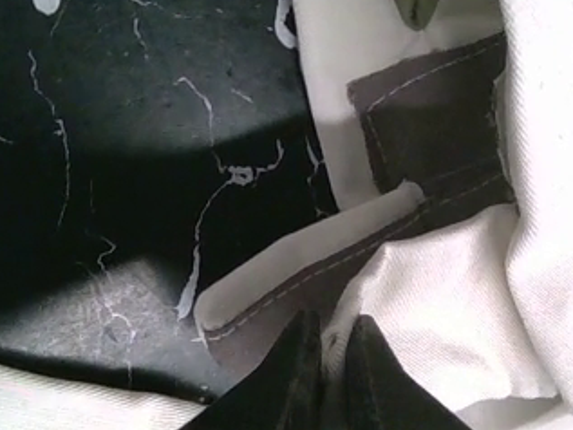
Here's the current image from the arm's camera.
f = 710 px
I'd like the distance from the camera to the surface at (476,407).
Approximately 0.184 m.

Is the surface at (461,429) nearer to the point the photo was taken from than the surface at (317,138)?
Yes.

Estimate the camera's range to the surface at (508,76).
Approximately 0.130 m.

How long would a straight line from the surface at (176,342) to the surface at (508,76) be?
Approximately 0.103 m.

Can you estimate how far the surface at (476,244) is from the surface at (476,407)?
Approximately 0.055 m.

Please report the distance between the lens and the surface at (145,176).
Approximately 0.166 m.

